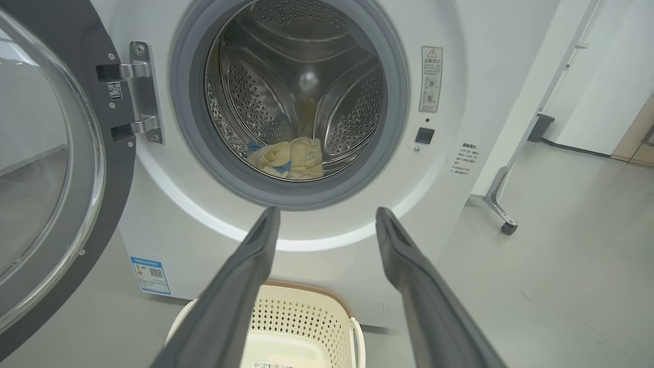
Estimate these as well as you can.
> What distance is point [131, 223] from the camera at?
1) 21.5 cm
2) 42.6 cm
2
> Report the depth value at point [80, 329].
1) 7.6 cm
2) 14.0 cm
3) 25.7 cm
4) 47.2 cm
4
> Quick one: depth of point [154, 219]?
1) 18.7 cm
2) 42.1 cm
3) 28.1 cm
2
> Estimate, in the real 3D scene, the distance from point [80, 329] to point [168, 304].
1) 5.4 cm
2) 16.3 cm
3) 9.3 cm
4) 3.1 cm
2
